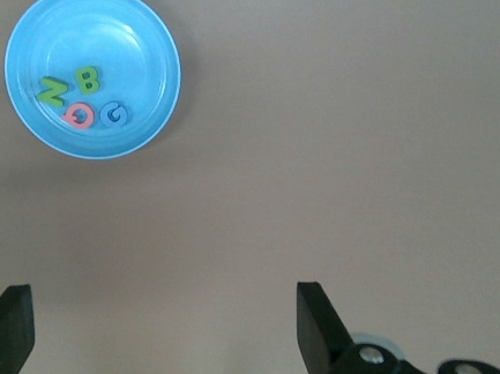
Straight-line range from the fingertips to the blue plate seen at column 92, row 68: 39.3 centimeters.
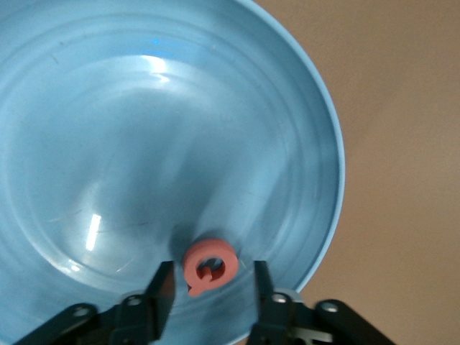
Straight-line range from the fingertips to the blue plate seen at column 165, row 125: 9.0 centimeters.
